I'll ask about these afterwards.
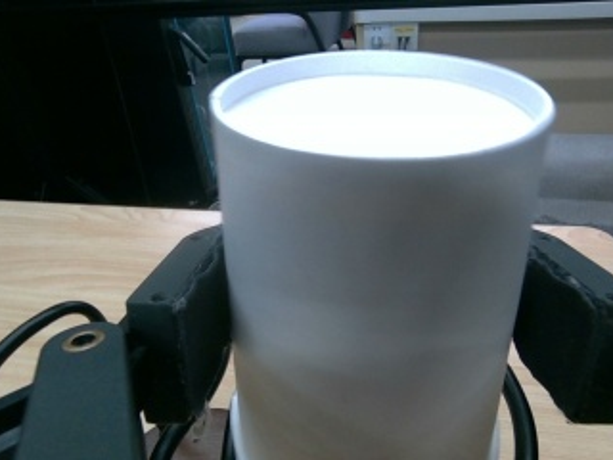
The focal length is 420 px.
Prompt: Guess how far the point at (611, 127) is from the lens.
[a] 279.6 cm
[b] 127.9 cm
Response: b

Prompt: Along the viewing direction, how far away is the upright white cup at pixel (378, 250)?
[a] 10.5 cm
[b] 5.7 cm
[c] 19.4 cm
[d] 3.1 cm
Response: b

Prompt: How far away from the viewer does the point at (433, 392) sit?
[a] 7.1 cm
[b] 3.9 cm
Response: a

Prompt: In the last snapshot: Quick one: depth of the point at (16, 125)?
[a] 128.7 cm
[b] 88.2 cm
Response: a

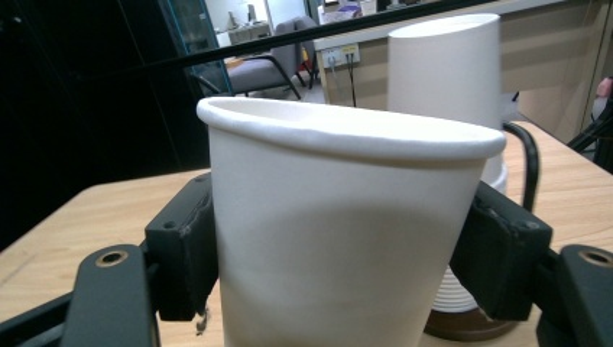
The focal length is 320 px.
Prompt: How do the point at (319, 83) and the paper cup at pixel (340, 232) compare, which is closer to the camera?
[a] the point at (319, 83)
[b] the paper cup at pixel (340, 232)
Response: b

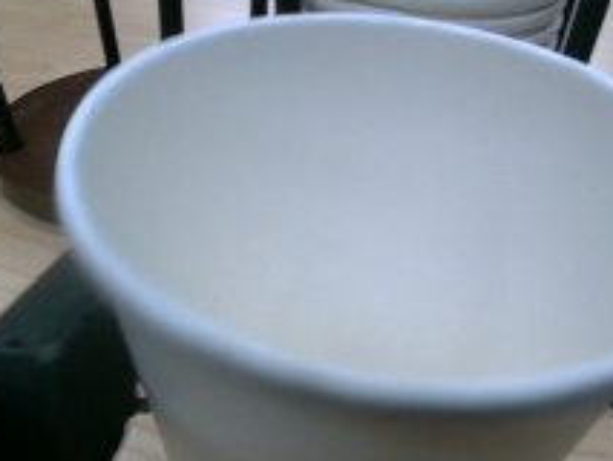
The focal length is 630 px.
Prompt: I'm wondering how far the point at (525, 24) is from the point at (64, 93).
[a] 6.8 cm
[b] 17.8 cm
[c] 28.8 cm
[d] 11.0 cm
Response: b

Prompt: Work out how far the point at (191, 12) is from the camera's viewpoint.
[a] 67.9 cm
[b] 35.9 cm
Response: b

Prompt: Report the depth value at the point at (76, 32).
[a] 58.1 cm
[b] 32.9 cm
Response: b

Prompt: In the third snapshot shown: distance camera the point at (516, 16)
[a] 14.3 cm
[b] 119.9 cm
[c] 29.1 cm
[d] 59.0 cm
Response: a

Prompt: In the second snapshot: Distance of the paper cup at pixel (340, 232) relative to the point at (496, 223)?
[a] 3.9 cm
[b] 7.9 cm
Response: a

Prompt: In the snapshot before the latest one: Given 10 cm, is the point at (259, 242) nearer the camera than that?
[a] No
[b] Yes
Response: b

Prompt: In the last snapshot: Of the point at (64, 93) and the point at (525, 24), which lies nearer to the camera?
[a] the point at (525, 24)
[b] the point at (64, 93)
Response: a

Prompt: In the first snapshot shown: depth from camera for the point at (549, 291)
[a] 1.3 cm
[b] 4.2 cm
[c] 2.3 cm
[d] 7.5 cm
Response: d

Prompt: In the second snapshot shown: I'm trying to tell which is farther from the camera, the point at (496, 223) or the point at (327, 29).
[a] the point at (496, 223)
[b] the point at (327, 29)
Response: b

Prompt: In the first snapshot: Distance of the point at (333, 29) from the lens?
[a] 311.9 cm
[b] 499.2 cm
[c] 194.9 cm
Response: a

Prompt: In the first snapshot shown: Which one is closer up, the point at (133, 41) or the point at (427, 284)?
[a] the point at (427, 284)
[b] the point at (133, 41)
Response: a

